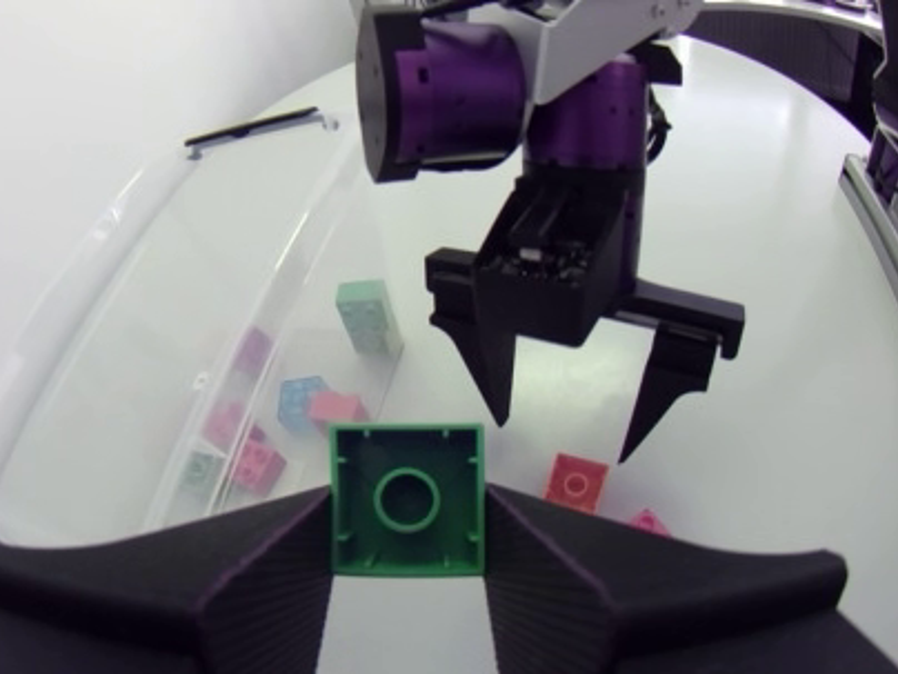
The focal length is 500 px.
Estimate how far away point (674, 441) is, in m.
0.281
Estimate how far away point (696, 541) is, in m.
0.242
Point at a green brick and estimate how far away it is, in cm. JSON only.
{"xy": [407, 499], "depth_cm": 10.1}
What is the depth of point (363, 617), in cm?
26.9
